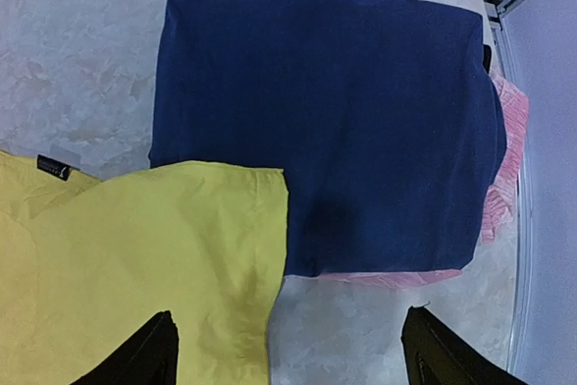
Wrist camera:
Is the small black tag at (48, 165) on the gripper's right or left side? Use a full sentence.
Answer: Measured against the claw, the small black tag at (48, 165) lies left.
Is the yellow garment at (77, 258) on the gripper's right or left side? Use a full sentence.
Answer: Measured against the claw, the yellow garment at (77, 258) lies left.
the depth at the small black tag at (48, 165) in m? Use a full sentence.
Answer: Measured from the camera, the small black tag at (48, 165) is 0.250 m away.
What's the remaining forward stroke to the yellow garment at (77, 258) in m? Use a full sentence.
Answer: The remaining forward travel before the fingers are even with the yellow garment at (77, 258) is 0.108 m.
